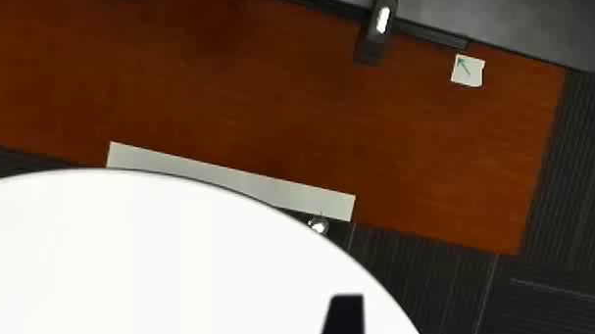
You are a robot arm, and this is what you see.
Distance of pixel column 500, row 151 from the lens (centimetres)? 132.6 centimetres
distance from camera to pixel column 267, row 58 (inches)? 50.8 inches
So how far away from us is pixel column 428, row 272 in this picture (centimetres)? 138.8 centimetres
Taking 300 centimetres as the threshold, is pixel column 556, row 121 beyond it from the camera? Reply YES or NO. NO
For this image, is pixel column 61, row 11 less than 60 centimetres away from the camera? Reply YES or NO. NO
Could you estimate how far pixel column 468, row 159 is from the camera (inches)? 52.2 inches
